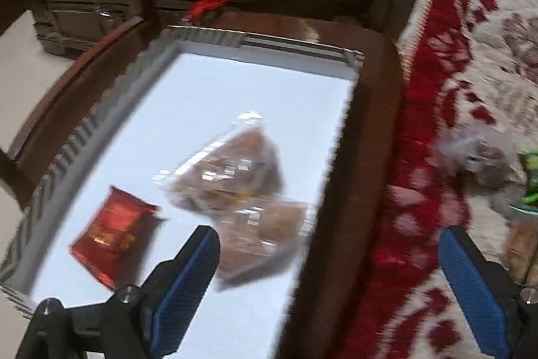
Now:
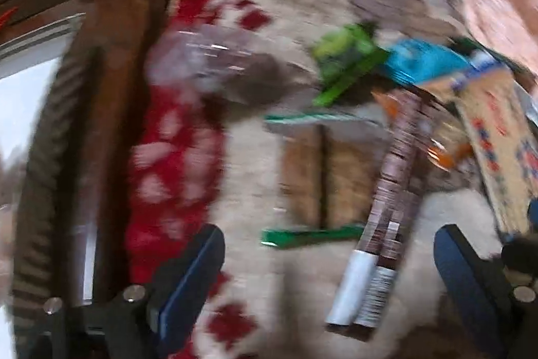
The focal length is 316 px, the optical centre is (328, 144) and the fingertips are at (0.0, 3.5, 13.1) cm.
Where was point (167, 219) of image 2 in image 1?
[416, 250]
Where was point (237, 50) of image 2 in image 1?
[499, 149]
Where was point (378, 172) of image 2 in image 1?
out of view
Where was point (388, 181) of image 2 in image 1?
out of view
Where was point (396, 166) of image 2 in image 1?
out of view
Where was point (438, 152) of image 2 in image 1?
out of view
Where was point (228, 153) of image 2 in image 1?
[470, 216]
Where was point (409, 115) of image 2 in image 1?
out of view
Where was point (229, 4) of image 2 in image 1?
[462, 93]
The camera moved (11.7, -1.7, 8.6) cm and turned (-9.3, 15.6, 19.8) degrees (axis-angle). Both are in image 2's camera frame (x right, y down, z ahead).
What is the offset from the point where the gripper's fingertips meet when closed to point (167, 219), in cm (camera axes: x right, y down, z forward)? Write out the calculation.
In image 1: (416, 250)
Lens distortion: too large to triangulate
Depth ≈ 16.8 cm
Right of the camera ≈ -9.6 cm
Down from the camera ≈ 4.5 cm
Offset = (right, down, depth) - fingertips = (-9.6, 4.5, 16.8) - (0.0, 3.5, 13.1) = (-9.6, 1.0, 3.7) cm
If I closed now, would that point be between the fingertips? no
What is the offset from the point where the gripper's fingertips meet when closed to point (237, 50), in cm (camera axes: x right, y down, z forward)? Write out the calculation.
In image 1: (499, 149)
Lens distortion: too large to triangulate
Depth ≈ 18.1 cm
Right of the camera ≈ -5.6 cm
Down from the camera ≈ -5.7 cm
Offset = (right, down, depth) - fingertips = (-5.6, -5.7, 18.1) - (0.0, 3.5, 13.1) = (-5.6, -9.2, 5.0) cm
If I closed now, would that point be between the fingertips? no
